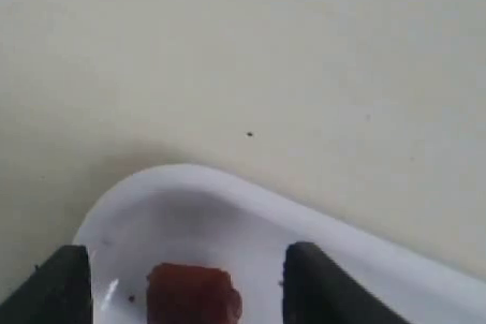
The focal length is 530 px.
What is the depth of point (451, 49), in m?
0.14
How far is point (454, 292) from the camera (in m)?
0.13
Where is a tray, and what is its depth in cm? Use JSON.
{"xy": [164, 188], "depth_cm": 14.8}
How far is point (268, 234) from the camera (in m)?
0.14
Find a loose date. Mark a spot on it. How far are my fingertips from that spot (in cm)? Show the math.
Where the fingertips would meet: pixel (189, 284), depth ≈ 12.0 cm
Loose date: pixel (193, 311), depth ≈ 12.8 cm
Ahead = object depth − fingertip depth = 12.8 − 12.0 = 0.8 cm
Right of the fingertips ≈ 0.1 cm
Down from the fingertips ≈ 0.9 cm
Straight-line distance = √(ahead² + right² + down²) = √(0.8² + 0.1² + 0.9²) = 1.2 cm
